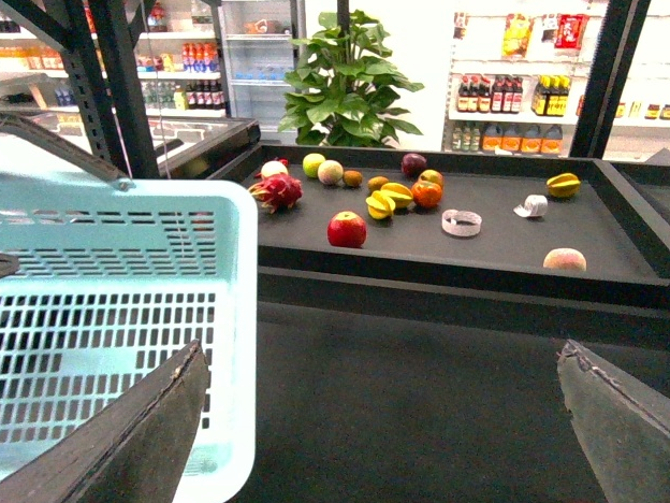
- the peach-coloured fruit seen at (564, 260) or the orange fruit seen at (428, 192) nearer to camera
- The peach-coloured fruit, it seems.
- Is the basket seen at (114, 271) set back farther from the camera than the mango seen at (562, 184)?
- nope
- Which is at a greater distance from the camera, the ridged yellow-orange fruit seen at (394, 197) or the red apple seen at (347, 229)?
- The ridged yellow-orange fruit is the more distant one.
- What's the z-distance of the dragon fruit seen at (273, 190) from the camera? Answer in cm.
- Its depth is about 119.2cm.
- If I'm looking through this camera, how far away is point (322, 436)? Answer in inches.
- 22.7in or so.
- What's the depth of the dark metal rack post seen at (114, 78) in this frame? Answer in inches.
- Depth: 29.5in.
